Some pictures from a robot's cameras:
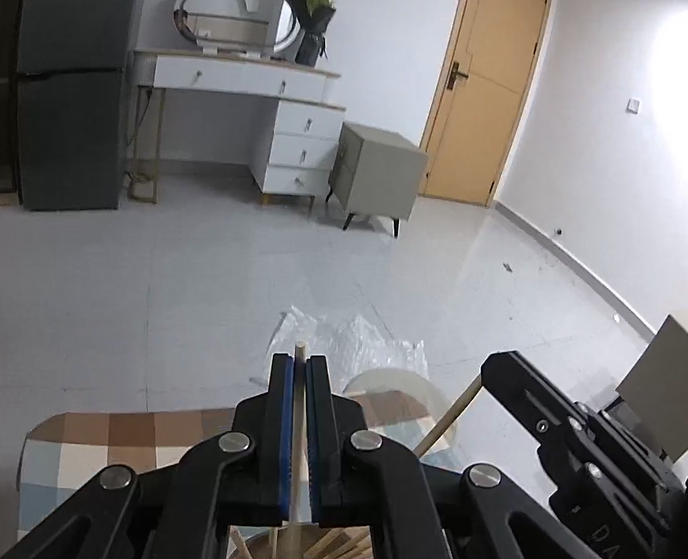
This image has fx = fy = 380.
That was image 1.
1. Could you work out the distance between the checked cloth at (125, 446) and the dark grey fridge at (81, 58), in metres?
1.42
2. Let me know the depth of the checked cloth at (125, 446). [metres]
0.37
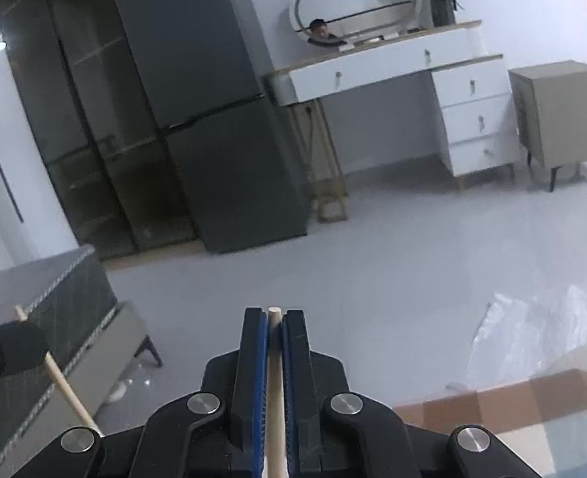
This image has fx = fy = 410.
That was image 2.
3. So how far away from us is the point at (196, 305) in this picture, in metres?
1.52
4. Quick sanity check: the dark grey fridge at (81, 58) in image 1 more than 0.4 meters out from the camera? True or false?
true
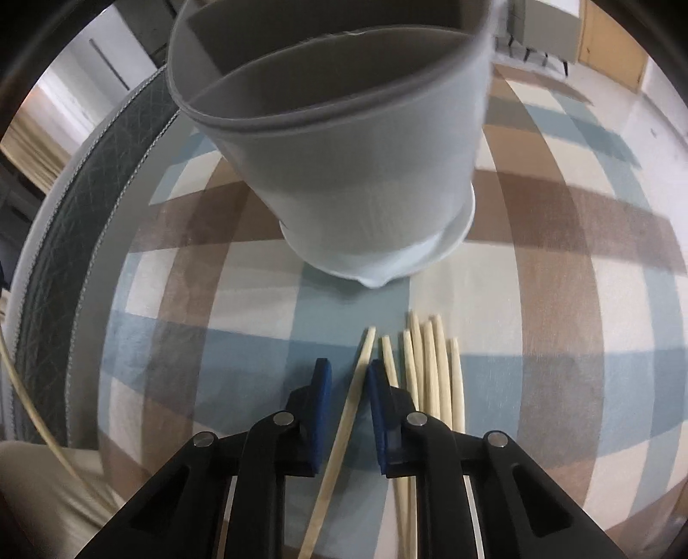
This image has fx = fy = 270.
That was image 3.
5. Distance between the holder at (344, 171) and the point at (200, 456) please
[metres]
0.09
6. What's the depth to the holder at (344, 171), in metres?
0.06
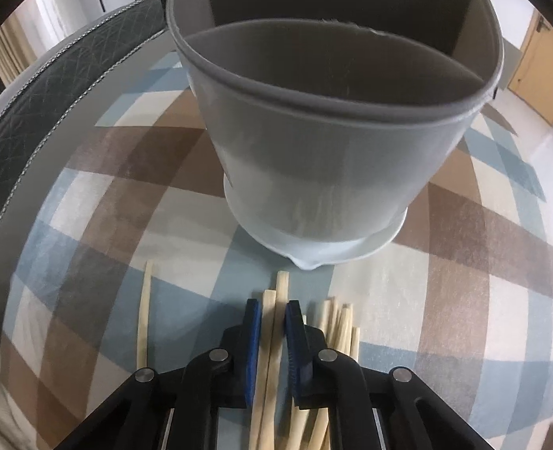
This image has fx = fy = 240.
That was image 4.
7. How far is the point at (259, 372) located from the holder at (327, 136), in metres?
0.11
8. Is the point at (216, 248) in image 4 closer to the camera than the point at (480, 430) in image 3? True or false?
false
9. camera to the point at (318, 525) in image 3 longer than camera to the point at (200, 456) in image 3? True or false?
true
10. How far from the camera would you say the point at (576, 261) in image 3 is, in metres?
0.12
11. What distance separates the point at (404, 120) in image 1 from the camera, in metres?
2.34
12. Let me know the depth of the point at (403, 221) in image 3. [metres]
0.09
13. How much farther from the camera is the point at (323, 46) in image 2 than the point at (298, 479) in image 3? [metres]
1.74
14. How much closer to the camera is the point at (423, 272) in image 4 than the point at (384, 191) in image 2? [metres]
1.88
